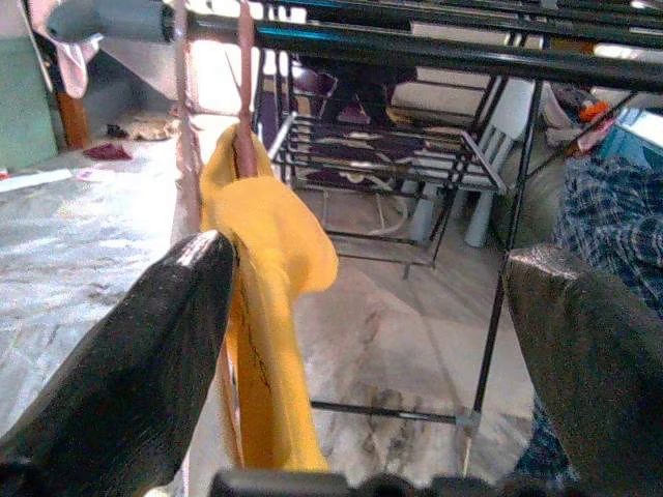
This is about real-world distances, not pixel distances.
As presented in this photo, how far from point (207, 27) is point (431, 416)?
0.932m

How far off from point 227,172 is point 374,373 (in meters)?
0.924

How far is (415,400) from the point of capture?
1003mm

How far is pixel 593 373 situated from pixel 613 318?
0.010 metres

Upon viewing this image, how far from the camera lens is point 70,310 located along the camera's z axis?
3.630ft

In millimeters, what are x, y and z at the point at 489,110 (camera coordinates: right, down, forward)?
(383, -316, 1015)

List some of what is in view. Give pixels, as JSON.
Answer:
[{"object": "yellow cloth", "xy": [271, 281]}]

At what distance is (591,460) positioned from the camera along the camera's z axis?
0.073 metres

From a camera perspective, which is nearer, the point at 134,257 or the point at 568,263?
the point at 568,263

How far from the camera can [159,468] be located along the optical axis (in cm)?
6.8

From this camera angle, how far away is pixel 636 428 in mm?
63

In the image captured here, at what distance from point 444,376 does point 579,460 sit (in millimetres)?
1068

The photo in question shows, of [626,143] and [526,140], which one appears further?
[626,143]

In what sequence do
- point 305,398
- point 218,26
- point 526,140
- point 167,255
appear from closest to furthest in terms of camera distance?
point 167,255 → point 305,398 → point 218,26 → point 526,140

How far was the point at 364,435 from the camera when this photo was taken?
913 millimetres

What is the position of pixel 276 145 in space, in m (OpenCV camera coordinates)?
(-0.111, -0.199, 0.875)

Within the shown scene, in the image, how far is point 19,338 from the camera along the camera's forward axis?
3.329ft

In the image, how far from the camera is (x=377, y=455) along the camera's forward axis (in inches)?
34.75
